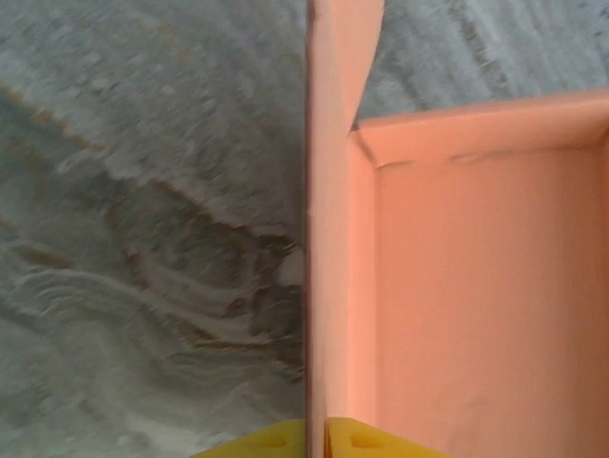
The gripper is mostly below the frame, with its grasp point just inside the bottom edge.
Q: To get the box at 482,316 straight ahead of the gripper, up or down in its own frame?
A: Down
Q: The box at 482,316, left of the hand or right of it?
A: Right
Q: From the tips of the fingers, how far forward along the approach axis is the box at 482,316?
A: About 10.2 cm
